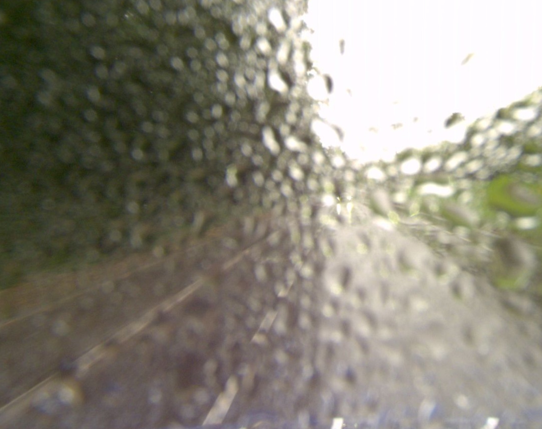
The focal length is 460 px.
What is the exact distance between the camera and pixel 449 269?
332 inches

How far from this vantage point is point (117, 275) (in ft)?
30.3

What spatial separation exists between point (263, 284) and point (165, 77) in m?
4.87

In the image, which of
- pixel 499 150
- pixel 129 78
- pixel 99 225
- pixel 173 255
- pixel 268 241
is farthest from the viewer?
pixel 499 150

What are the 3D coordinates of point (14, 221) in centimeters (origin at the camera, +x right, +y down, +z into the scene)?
(-386, 8, 784)

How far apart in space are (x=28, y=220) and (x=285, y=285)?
4.25m

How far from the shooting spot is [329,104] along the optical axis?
22805 millimetres

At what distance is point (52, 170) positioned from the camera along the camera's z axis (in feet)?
26.5

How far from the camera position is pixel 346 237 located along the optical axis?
574 inches

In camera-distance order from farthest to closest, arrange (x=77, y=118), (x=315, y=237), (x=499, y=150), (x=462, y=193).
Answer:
(x=462, y=193)
(x=499, y=150)
(x=315, y=237)
(x=77, y=118)

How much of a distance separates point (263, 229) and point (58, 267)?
10172 mm

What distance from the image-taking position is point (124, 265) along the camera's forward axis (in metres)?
10.3

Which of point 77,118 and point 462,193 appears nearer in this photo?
point 77,118

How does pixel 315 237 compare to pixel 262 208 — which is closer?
pixel 315 237

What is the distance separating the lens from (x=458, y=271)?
818 cm

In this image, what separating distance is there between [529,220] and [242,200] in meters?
13.5

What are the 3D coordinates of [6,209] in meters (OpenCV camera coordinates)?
(-3.73, -0.11, 7.33)

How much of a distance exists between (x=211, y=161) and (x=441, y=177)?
2524 cm

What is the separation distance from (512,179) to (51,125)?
2094cm

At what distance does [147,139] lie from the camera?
9464mm

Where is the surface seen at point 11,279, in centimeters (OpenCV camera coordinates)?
(-380, 95, 767)

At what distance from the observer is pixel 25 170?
7.74 m
